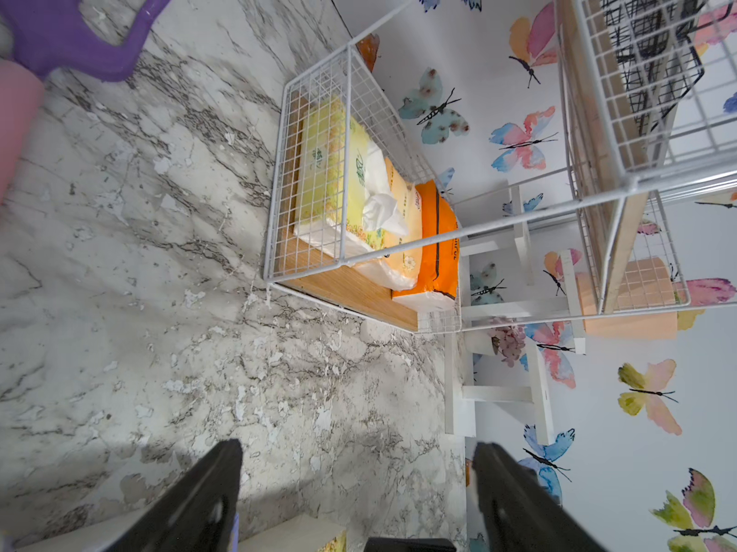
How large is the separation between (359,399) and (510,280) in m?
0.59

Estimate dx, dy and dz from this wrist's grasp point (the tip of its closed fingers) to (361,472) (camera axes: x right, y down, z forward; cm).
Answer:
(-0.5, 15.1, 24.4)

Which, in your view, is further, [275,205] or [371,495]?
[371,495]

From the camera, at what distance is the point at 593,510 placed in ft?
1.87

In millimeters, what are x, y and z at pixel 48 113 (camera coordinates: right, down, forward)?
(-165, -78, 155)

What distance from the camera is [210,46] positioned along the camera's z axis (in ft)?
0.80

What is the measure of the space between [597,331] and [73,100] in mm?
731

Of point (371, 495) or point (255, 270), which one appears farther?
point (371, 495)

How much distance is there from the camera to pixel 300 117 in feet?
1.01

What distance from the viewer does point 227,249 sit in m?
0.23

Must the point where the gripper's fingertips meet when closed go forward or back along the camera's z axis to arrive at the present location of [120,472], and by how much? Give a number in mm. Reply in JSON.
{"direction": "forward", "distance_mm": 64}

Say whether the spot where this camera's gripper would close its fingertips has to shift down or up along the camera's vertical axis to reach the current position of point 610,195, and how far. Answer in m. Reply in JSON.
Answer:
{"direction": "up", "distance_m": 0.085}

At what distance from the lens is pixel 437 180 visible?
726mm

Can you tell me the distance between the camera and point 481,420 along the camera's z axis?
0.71m

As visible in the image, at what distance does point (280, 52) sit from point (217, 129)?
0.13 m

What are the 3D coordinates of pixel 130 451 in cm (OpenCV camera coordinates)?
(-13.1, 9.0, 16.4)

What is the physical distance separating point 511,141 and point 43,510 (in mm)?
753

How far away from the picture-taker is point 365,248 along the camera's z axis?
0.30 meters

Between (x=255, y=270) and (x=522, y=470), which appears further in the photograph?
(x=255, y=270)

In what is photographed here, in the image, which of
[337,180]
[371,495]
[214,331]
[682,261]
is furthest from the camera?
[682,261]

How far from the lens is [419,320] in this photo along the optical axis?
1.732ft

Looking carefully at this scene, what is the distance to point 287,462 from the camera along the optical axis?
254 millimetres

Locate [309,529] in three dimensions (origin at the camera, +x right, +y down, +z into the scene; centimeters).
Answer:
(-4.5, 18.1, 23.1)

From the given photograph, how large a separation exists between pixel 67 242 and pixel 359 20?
48.3 cm

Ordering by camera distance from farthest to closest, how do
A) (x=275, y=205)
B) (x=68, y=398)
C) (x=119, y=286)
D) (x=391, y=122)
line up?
(x=391, y=122) → (x=275, y=205) → (x=119, y=286) → (x=68, y=398)

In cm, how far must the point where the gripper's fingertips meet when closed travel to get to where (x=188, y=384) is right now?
15.2

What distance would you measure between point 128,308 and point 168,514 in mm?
149
